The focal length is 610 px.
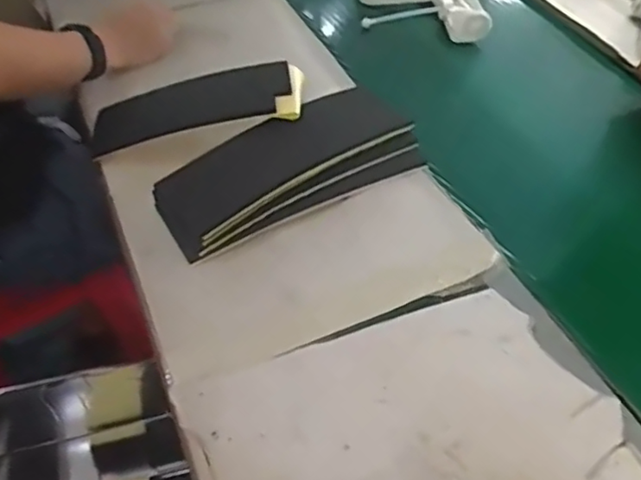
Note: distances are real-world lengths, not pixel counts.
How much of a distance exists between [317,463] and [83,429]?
696mm

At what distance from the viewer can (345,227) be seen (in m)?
0.645

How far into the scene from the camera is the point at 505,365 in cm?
53.2

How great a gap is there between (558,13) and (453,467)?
869 mm

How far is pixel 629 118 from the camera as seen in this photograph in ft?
2.819

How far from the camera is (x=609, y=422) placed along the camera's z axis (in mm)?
490

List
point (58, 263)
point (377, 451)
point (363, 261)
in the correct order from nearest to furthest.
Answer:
point (377, 451), point (363, 261), point (58, 263)

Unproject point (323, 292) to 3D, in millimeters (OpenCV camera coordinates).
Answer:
(3, 51, 588)

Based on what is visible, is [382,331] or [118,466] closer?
[382,331]

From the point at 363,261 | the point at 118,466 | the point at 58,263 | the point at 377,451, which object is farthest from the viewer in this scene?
the point at 118,466

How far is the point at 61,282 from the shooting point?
892 millimetres

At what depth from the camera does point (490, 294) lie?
1.906 feet

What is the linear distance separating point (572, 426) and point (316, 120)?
420 mm

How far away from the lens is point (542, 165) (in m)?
1.099

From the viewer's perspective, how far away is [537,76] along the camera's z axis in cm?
105.5

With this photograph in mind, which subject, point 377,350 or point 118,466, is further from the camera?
point 118,466

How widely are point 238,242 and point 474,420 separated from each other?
0.938 ft

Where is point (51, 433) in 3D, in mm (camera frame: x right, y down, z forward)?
(-429, 309, 967)

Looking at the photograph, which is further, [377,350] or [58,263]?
[58,263]

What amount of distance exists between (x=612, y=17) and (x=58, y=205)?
0.922 m

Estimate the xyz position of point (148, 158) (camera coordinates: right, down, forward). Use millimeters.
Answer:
(-191, -91, 672)

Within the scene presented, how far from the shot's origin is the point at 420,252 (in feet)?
1.992

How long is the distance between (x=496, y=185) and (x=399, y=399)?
27.73 inches
